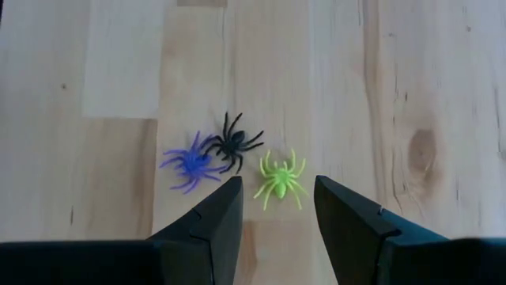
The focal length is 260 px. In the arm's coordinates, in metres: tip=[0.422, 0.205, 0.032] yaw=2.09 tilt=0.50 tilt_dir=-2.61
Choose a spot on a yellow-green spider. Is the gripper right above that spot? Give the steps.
Yellow-green spider: pixel (280, 175)
Spot straight below the gripper: (277, 184)
Offset right in the image ~ 0.002 m
Offset up in the image ~ 0.005 m
Image right, in the arm's axes = (cos(yaw), sin(yaw)) = (cos(2.09), sin(2.09)) = (-0.496, 0.868)
Image up, in the arm's axes = (-sin(yaw), cos(yaw)) = (-0.868, -0.496)
Move = offset right * image right + offset up * image up = 0.002 * (-0.496, 0.868) + 0.005 * (-0.868, -0.496) = (-0.005, -0.001) m
Target = tip + move = (0.422, 0.205) + (-0.005, -0.001) = (0.417, 0.204) m
Distance to move = sqrt((-0.005)**2 + (-0.001)**2) = 0.005 m
Lined up (within 0.02 m)? 0.005 < 0.02, so yes
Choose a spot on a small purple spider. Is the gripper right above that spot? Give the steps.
Small purple spider: pixel (195, 161)
Spot straight below the gripper: (277, 184)
Offset right in the image ~ -0.046 m
Offset up in the image ~ 0.012 m
Image right, in the arm's axes = (cos(yaw), sin(yaw)) = (cos(2.09), sin(2.09)) = (-0.496, 0.868)
Image up, in the arm's axes = (-sin(yaw), cos(yaw)) = (-0.868, -0.496)
Move = offset right * image right + offset up * image up = -0.046 * (-0.496, 0.868) + 0.012 * (-0.868, -0.496) = (0.012, -0.046) m
Target = tip + move = (0.422, 0.205) + (0.012, -0.046) = (0.434, 0.159) m
Distance to move = sqrt(0.012**2 + (-0.046)**2) = 0.048 m
Lined up (within 0.02 m)? 0.048 >= 0.02, so no
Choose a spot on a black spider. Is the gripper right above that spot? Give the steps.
Black spider: pixel (231, 145)
Spot straight below the gripper: (277, 184)
Offset right in the image ~ -0.026 m
Offset up in the image ~ 0.022 m
Image right, in the arm's axes = (cos(yaw), sin(yaw)) = (cos(2.09), sin(2.09)) = (-0.496, 0.868)
Image up, in the arm's axes = (-sin(yaw), cos(yaw)) = (-0.868, -0.496)
Move = offset right * image right + offset up * image up = -0.026 * (-0.496, 0.868) + 0.022 * (-0.868, -0.496) = (-0.006, -0.033) m
Target = tip + move = (0.422, 0.205) + (-0.006, -0.033) = (0.416, 0.172) m
Distance to move = sqrt((-0.006)**2 + (-0.033)**2) = 0.034 m
Lined up (within 0.02 m)? 0.034 >= 0.02, so no
